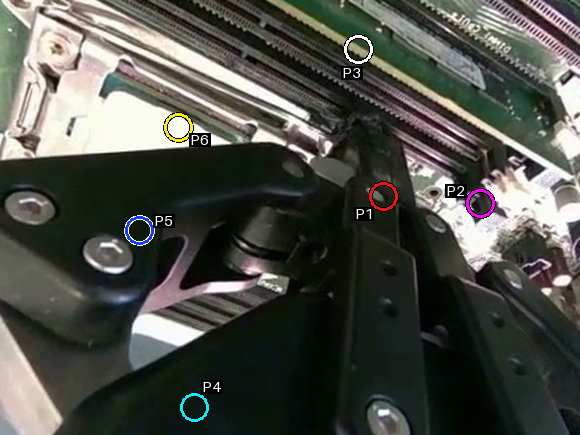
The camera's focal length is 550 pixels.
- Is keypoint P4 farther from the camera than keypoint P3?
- No
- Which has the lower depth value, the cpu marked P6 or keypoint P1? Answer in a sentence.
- Keypoint P1 is closer.
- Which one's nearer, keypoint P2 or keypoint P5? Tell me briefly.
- Keypoint P5, I think.
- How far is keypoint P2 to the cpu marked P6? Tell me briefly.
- Around 0.087 m.
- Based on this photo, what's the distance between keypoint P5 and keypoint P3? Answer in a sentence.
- It's about 0.051 m.
